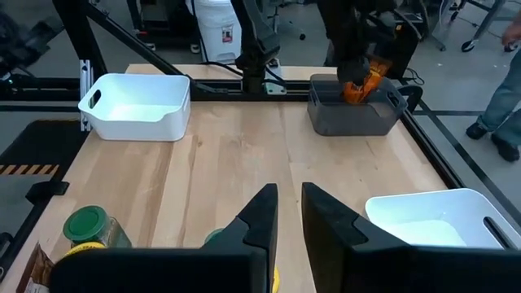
Along its own axes, the gripper should go toward the green lid @ (x=84, y=225) by 8.5 in left and 5.2 in down.
The lateral move that lines the hand up with the brown packet @ (x=38, y=271) is 9.6 in left.
The up/down offset of the brown packet @ (x=38, y=271) from the tool axis, in the end effector's frame, is 6.3 in down.
The gripper's remaining advance to be level with the green lid @ (x=84, y=225) is 6.1 in.
Depth-wise, along the approach, the brown packet @ (x=38, y=271) lies in front of the fingers by 4.5 in.
